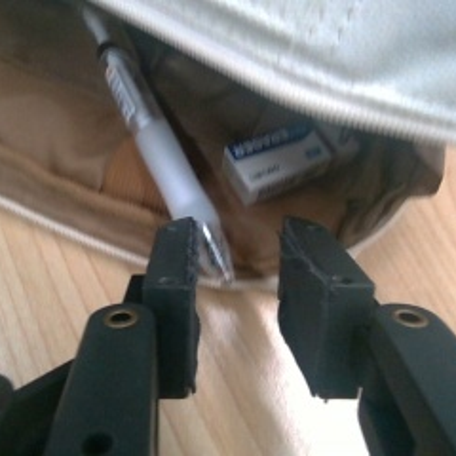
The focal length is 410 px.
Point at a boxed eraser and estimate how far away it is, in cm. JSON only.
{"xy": [272, 162], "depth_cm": 12.9}
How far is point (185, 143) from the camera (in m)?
0.145
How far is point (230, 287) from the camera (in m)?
0.132
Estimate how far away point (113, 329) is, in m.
0.065
